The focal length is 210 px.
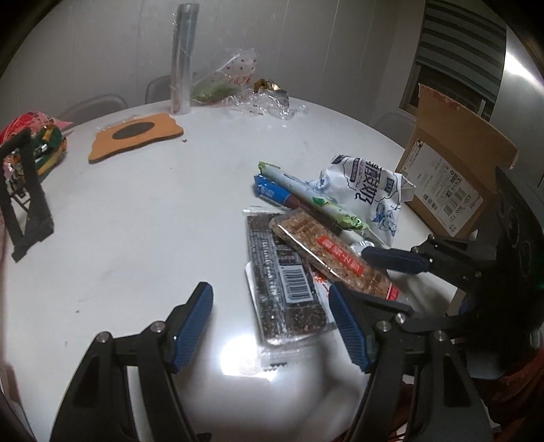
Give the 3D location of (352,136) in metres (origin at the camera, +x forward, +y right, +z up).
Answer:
(0.467, 0.206, 0.239)

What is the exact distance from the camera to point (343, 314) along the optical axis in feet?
0.307

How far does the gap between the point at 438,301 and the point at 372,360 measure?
172 mm

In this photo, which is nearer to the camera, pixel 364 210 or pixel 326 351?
pixel 326 351

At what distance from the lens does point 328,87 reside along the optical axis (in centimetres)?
127.3

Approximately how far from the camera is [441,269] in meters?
0.125

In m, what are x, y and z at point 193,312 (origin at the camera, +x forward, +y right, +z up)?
(0.090, -0.038, -0.040)

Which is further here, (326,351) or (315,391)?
(326,351)

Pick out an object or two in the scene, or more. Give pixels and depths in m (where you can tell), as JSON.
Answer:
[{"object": "dark seed bar", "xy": [282, 272], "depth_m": 0.144}, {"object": "cardboard box", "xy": [452, 169]}, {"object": "orange mat", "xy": [135, 136], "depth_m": 0.295}, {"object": "crumpled white bag", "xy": [367, 190], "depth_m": 0.194}, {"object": "clear tall tube", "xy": [183, 57]}, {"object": "black stand", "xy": [23, 190]}]

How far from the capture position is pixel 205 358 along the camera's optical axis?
10.7 cm

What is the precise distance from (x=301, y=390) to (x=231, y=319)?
67 mm

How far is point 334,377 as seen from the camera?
0.107 metres

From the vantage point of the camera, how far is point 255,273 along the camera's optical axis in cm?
14.3

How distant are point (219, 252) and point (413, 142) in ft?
0.968

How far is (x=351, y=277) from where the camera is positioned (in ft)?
0.475

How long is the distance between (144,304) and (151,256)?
0.043 m

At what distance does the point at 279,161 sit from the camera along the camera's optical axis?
0.290 m

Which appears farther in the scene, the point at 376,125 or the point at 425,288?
the point at 376,125
